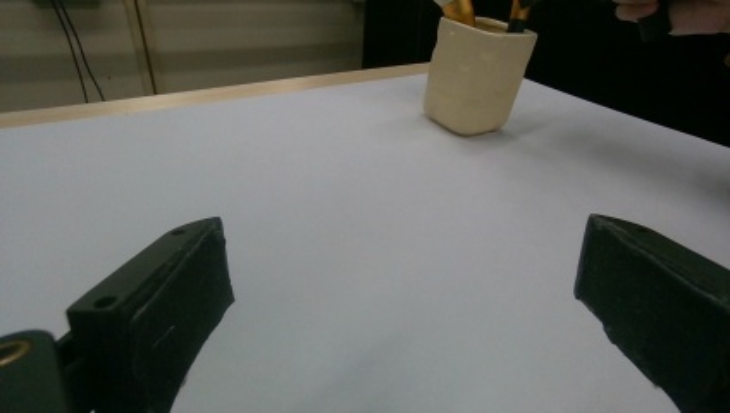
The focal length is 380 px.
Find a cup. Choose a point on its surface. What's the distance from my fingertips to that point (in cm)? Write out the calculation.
Where the fingertips would meet: pixel (397, 231), depth ≈ 11.4 cm
Cup: pixel (479, 57), depth ≈ 36.2 cm
Ahead = object depth − fingertip depth = 36.2 − 11.4 = 24.8 cm
Right of the fingertips ≈ 10.1 cm
Down from the fingertips ≈ -15.3 cm
Total distance = √(ahead² + right² + down²) = √(24.8² + 10.1² + (-15.3)²) = 30.8 cm
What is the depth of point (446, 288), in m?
0.227
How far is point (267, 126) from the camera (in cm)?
37.6
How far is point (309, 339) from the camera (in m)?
0.187
